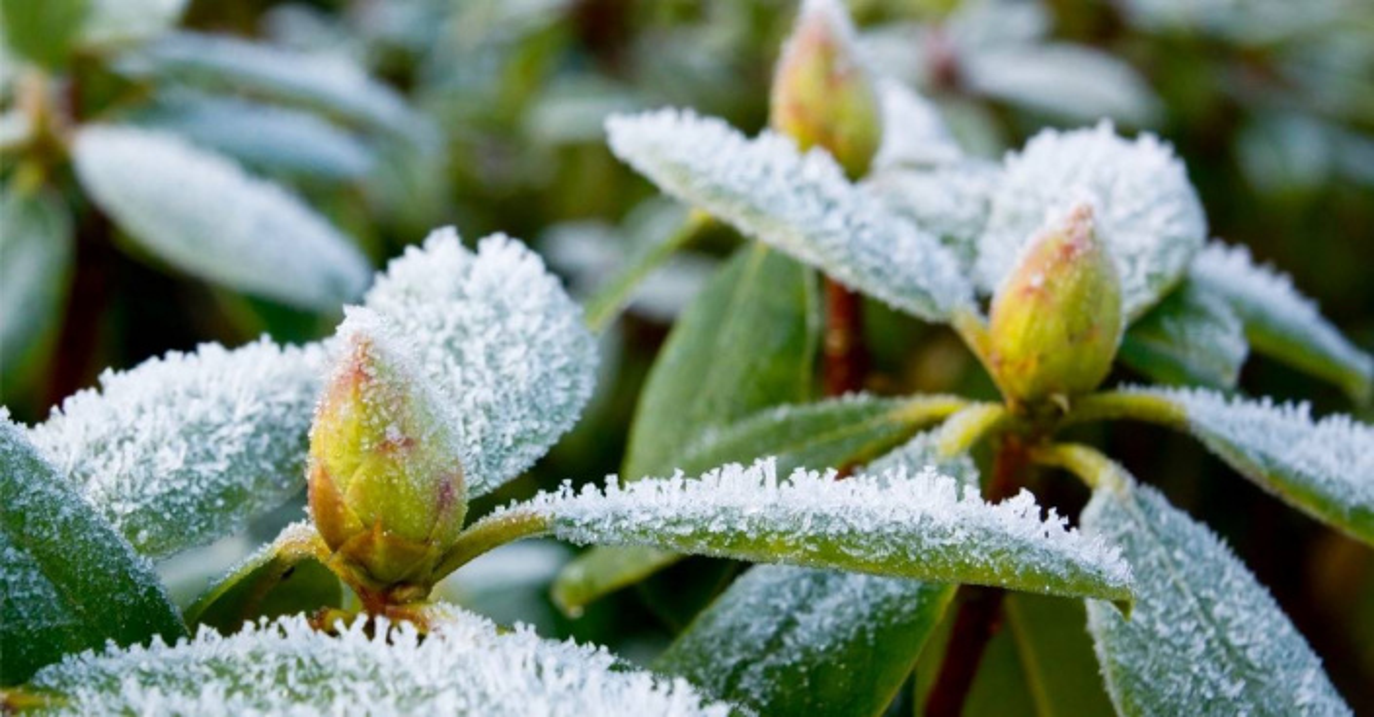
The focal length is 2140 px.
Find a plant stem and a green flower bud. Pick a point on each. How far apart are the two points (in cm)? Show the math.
Plant stem: pixel (842, 339), depth: about 32.7 cm
Green flower bud: pixel (384, 466), depth: about 20.7 cm
Gap across the image: about 5.5 cm
Depth gap = 32.7 - 20.7 = 12.0 cm
Distance = sqrt(gap across the image^2 + depth gap^2) = sqrt(5.5^2 + 12.0^2) = 13.2 cm
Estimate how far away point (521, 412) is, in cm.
23.3
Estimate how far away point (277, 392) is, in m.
0.24
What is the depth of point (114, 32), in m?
0.39
